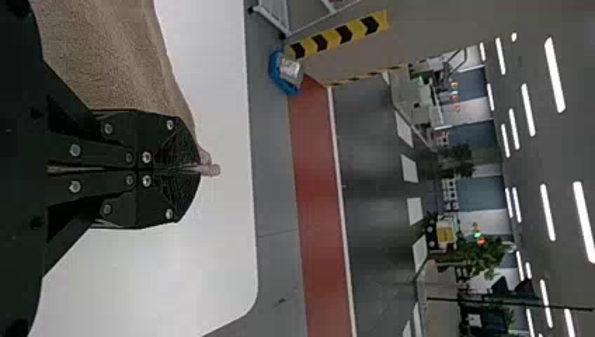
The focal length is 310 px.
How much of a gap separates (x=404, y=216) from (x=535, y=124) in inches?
150.97

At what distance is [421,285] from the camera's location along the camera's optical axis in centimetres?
593.9

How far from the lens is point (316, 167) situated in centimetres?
266.0

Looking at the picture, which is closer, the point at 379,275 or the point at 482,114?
the point at 379,275

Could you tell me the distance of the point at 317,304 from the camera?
7.649ft

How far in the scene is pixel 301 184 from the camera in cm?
237.0

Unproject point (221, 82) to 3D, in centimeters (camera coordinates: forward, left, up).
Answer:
(46.6, 12.4, 13.0)

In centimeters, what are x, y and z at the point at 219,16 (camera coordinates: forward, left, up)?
(48.7, 13.2, 24.3)

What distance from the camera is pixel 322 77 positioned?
2823 millimetres

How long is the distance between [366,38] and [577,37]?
3899 mm

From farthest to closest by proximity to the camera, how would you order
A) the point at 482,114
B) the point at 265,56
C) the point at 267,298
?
the point at 482,114 > the point at 265,56 > the point at 267,298

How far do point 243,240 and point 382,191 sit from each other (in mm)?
4409

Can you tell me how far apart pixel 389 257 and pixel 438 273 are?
449.4cm

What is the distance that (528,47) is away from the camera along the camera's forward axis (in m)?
6.51

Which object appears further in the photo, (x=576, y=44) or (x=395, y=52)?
(x=576, y=44)

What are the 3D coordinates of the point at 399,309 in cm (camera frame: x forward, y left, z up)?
(455.1, -145.9, -213.8)

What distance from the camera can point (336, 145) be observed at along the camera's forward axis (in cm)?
315.4

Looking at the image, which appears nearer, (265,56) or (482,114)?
(265,56)

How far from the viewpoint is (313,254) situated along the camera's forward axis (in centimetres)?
238.3

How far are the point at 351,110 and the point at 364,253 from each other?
1.73 metres

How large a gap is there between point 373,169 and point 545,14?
2.63 metres

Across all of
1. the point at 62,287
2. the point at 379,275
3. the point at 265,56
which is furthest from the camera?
the point at 379,275

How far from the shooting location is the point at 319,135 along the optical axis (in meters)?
2.80
